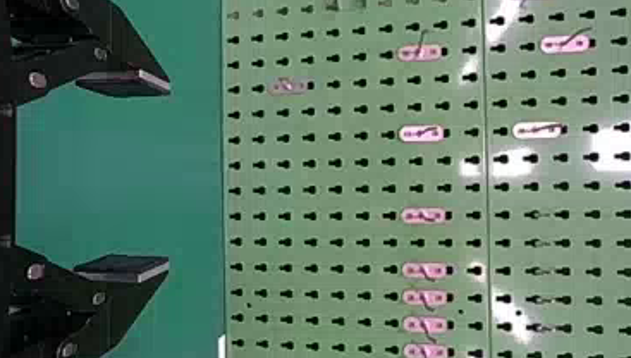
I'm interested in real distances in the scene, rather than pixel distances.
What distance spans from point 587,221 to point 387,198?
13.36 inches

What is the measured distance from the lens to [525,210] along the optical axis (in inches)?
25.06

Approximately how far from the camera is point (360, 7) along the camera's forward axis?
68.8 cm

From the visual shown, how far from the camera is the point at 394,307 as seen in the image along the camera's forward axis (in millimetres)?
683

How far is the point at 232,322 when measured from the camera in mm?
733

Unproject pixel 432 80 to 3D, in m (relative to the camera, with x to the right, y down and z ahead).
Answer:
(0.212, -0.179, 0.664)

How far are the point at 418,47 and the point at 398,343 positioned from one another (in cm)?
54.5

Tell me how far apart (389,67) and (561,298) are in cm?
51.6

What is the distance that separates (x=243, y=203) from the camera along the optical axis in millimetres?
730

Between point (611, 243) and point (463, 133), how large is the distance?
1.008ft

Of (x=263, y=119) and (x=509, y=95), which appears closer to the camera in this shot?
(x=509, y=95)

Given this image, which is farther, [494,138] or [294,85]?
[294,85]

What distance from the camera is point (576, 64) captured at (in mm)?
616

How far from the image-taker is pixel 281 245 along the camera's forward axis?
71.8cm

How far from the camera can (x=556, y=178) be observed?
0.626 metres

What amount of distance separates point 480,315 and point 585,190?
283mm

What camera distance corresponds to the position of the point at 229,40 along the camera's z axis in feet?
2.428

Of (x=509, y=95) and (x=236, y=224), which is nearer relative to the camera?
(x=509, y=95)

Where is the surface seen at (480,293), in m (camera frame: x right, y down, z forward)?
(0.297, 0.205, 0.657)

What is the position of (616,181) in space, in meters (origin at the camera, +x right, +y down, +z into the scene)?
(0.508, 0.004, 0.606)

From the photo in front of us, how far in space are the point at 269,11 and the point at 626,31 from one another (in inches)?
24.85
